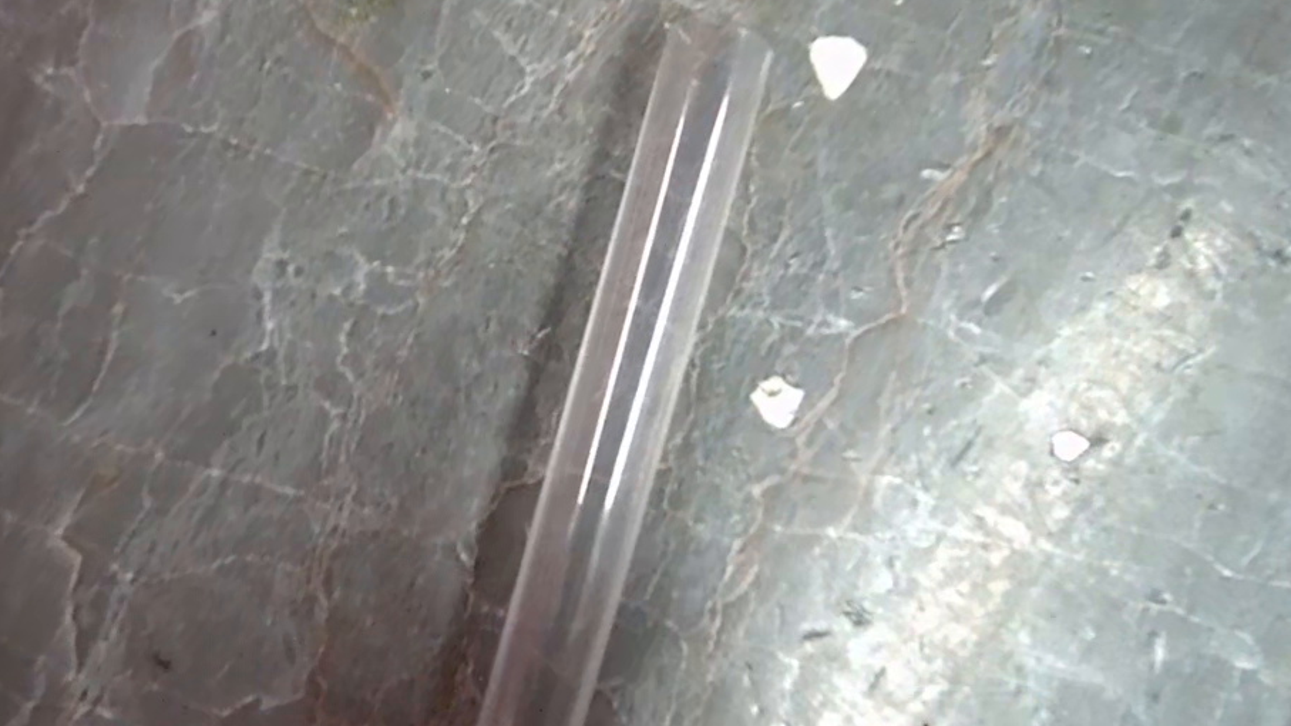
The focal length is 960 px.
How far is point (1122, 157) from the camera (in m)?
0.145
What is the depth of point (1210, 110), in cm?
14.6
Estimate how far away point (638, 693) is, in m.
0.142
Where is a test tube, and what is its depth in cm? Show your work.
Location: (715, 64)
Endpoints: (517, 580), (617, 607)
Span in pixels = sqrt((617 - 517)^2 + (607 - 580)^2) = 104 px
Actual span ≈ 1.5 cm
Depth = focal length * actual span / span in pixels = 960 * 1.5 / 104 = 13.8 cm
